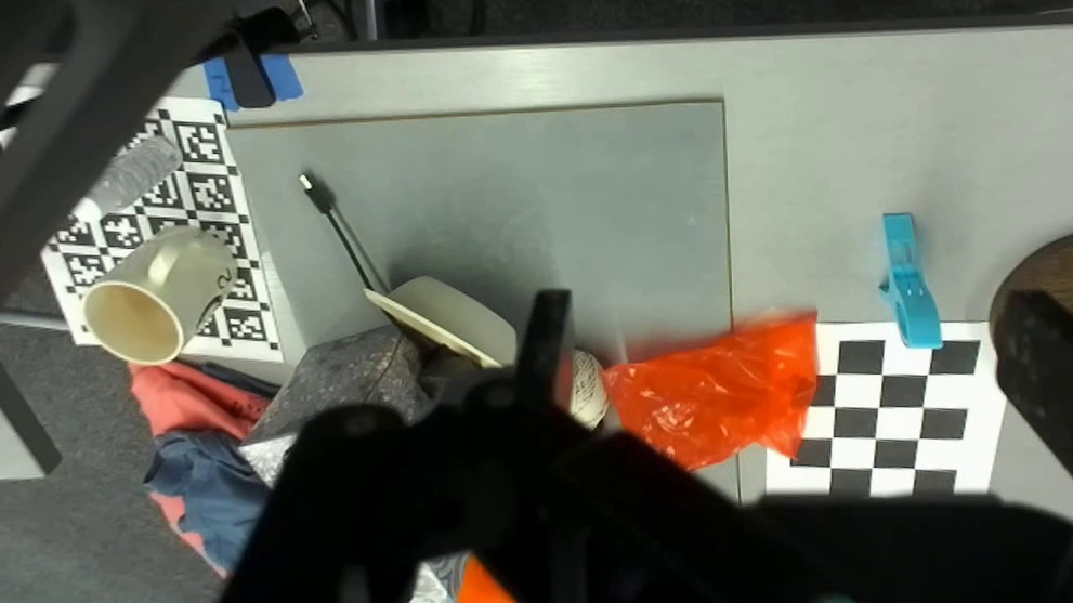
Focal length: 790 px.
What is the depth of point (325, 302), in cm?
76.2
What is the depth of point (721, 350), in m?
0.724
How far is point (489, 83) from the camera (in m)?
0.636
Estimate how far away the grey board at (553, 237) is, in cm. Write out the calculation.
Real size ≈ 42.0 cm
Edges: (272, 253), (726, 228)
Size in pixels = √((726 − 272)² + (253 − 228)²) = 455 px
Depth = focal length × real size / size in pixels = 790 × 42.0 / 455 = 72.9 cm
